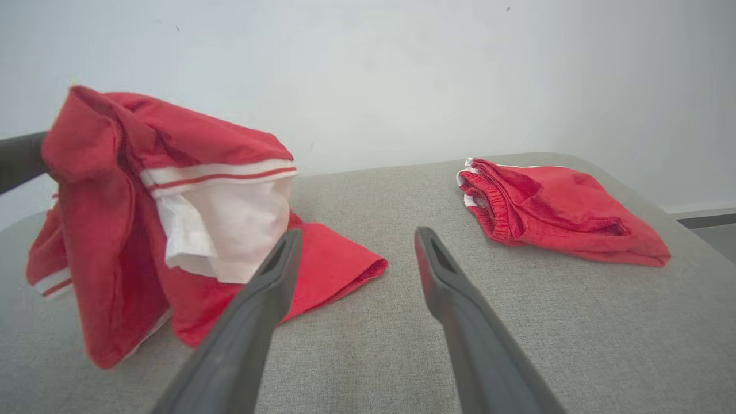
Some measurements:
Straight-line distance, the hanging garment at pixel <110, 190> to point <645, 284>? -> 402 millimeters
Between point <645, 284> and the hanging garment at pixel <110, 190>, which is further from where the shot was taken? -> Point <645, 284>
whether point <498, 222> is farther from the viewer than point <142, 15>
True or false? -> False
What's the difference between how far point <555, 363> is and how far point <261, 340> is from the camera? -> 111 millimeters
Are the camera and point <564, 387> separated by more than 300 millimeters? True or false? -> False
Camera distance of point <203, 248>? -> 182 millimeters
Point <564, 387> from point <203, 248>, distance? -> 251 millimeters
